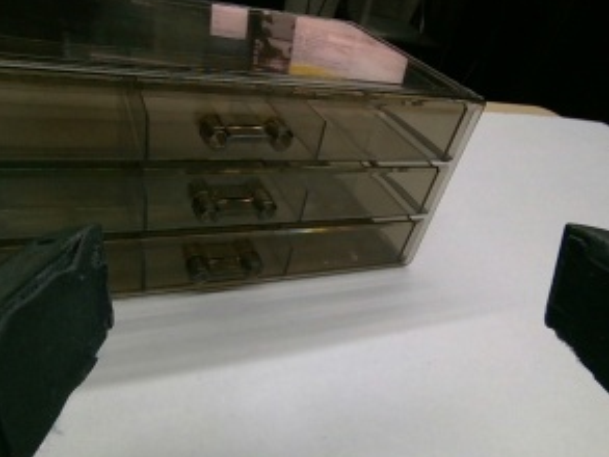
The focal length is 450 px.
- the spot at pixel column 254, row 125 depth (centimeters): 17.7
- the drawer box near column 171, row 165 depth estimate (centimeters): 17.4
- farther from camera (the spot at pixel column 470, row 266 vs the spot at pixel column 447, row 437): spot at pixel column 470, row 266
- larger camera distance the spot at pixel column 518, row 422 or the spot at pixel column 46, row 7: spot at pixel column 46, row 7
- the spot at pixel column 522, row 379 distance to camera (centimeters): 22.0
